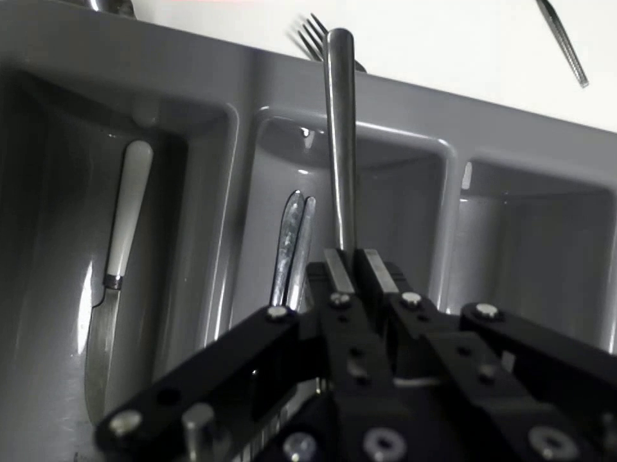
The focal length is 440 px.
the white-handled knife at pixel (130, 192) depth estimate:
0.293 metres
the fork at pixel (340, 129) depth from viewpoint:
0.175 metres
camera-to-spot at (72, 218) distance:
0.278 metres
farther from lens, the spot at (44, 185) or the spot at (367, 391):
The spot at (44, 185)
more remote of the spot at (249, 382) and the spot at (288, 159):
The spot at (288, 159)
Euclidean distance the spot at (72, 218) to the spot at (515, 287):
0.326 metres
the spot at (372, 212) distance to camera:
0.318 metres
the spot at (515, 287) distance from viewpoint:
0.354 metres
